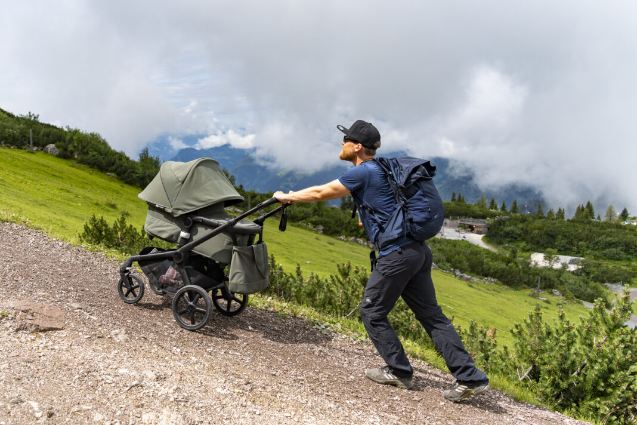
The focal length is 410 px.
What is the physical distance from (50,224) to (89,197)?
572 inches

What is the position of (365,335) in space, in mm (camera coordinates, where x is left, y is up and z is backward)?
(-854, -2207, -7301)

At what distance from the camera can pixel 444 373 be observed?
629cm

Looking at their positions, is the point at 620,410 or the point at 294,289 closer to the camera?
the point at 620,410

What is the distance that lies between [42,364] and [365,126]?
13.8 ft

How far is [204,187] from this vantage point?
19.0ft

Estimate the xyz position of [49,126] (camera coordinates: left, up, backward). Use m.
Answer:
(36.40, 11.57, -54.81)

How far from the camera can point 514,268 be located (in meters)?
79.0

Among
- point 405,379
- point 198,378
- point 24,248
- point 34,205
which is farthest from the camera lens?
point 34,205

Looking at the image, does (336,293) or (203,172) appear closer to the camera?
(203,172)

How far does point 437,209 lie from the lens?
447cm

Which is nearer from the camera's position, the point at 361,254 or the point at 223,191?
the point at 223,191

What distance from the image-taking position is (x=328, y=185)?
4645 mm

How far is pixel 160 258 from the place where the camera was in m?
6.08

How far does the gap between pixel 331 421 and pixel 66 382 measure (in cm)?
249

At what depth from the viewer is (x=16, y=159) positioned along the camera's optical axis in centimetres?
3083

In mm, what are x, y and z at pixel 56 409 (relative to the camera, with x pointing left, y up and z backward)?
(2150, -1612, -3326)

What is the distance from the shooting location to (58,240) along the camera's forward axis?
9930 mm

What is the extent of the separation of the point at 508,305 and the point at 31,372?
4380 cm

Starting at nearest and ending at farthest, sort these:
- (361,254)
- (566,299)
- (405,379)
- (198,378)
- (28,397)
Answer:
(28,397), (198,378), (405,379), (361,254), (566,299)

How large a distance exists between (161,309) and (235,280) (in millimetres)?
1607

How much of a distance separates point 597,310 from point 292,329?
4622mm

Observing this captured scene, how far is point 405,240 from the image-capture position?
4.53m
